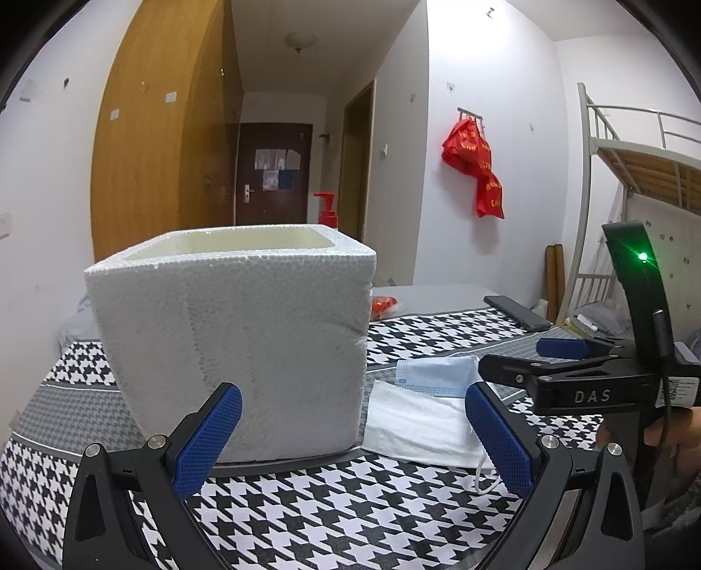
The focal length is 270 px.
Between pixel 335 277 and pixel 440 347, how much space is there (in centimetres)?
28.1

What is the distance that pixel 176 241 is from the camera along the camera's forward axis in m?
0.225

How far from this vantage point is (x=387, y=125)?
1605 millimetres

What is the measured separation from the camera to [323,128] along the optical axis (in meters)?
3.274

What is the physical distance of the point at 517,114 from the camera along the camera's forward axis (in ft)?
4.233

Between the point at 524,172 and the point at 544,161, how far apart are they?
0.342 metres

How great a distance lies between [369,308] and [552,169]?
96.06 inches

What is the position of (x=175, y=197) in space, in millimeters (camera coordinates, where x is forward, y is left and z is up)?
(1047, 881, 536)

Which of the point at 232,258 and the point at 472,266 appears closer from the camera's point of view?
the point at 232,258

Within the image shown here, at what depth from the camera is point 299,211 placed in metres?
3.664

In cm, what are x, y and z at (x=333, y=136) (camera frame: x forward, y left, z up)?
(284.7, 23.5, 207.1)

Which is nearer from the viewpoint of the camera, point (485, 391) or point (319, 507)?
point (485, 391)

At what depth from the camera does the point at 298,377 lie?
0.159 m

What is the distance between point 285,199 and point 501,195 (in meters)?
2.970

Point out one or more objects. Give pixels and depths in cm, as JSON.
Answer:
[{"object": "houndstooth cloth", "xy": [351, 518], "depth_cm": 14.5}, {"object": "red bag", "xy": [476, 169], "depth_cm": 127.4}, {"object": "white foam box", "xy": [237, 347], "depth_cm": 13.9}]

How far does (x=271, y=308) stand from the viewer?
5.40 inches

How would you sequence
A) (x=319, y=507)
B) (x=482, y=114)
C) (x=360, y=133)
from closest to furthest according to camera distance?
(x=319, y=507) < (x=482, y=114) < (x=360, y=133)

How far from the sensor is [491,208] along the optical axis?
140.5cm
